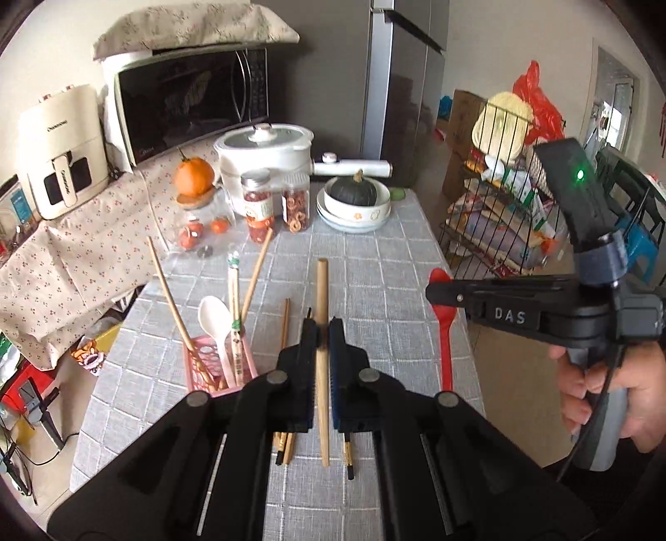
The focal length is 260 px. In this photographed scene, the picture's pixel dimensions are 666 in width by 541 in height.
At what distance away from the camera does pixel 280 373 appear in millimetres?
78

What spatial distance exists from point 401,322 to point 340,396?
13.76 inches

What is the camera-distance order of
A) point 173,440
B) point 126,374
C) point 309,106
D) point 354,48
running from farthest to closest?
point 309,106
point 354,48
point 126,374
point 173,440

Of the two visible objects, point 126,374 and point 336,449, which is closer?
point 336,449

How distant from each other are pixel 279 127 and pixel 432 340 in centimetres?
59.3

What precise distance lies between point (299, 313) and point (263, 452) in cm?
35.5

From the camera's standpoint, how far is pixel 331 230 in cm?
56.6

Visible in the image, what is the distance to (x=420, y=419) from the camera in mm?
61

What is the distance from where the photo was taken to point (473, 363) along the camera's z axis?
1.083 feet

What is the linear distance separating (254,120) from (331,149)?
296 mm

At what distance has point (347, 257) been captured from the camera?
0.503 m

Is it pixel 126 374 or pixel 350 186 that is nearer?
pixel 126 374

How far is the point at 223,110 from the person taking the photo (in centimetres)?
58.1

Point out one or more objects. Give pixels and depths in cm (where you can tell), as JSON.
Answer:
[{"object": "thick wooden stick", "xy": [321, 291]}, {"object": "pink utensil holder", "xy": [217, 371], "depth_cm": 26.2}, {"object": "dark squash", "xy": [353, 192], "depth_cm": 50.4}, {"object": "white pot", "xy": [267, 154], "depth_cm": 47.2}, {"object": "microwave", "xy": [192, 100], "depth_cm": 48.4}, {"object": "air fryer", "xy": [58, 150]}]

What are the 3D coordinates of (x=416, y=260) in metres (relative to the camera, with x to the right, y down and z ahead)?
(0.195, -0.003, 0.502)

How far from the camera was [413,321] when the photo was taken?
15.58 inches

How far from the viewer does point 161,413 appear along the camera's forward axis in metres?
0.257

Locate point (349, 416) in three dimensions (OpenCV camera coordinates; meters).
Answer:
(0.008, 0.046, 0.067)
